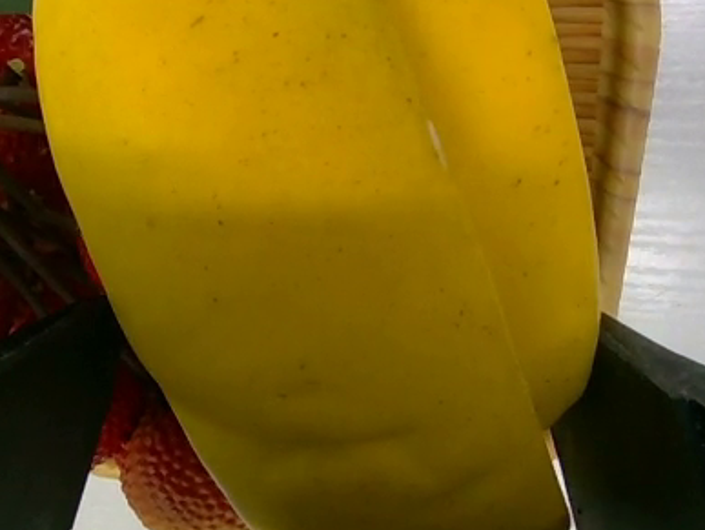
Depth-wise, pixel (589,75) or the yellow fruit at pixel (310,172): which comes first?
The yellow fruit at pixel (310,172)
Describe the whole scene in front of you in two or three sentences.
A large, smooth yellow object that looks like a fruit fills most of the view, between the two dark fingers of my gripper. To its left are red, bumpy fruit-like items with thin dark stems, and to its right is the edge of a woven, wood-coloured basket or tray. A pale surface shows at the right side and in the lower left.
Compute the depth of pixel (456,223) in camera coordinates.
8 cm
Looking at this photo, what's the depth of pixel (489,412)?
9 cm
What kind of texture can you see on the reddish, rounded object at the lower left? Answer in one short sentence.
Its surface is covered in small, closely packed bumps.
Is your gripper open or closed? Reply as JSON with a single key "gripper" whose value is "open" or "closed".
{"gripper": "open"}
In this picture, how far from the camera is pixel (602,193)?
18 cm
